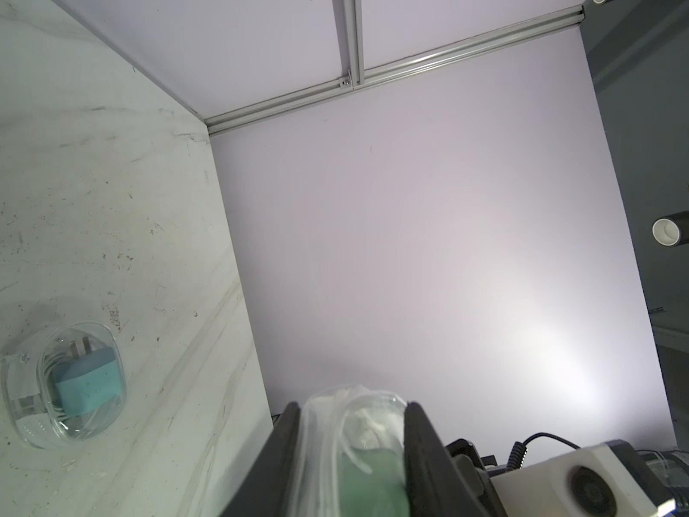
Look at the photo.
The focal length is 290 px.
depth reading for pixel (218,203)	0.695 metres.
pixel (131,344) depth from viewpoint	0.377 metres.
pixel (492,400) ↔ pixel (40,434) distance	0.806 metres.
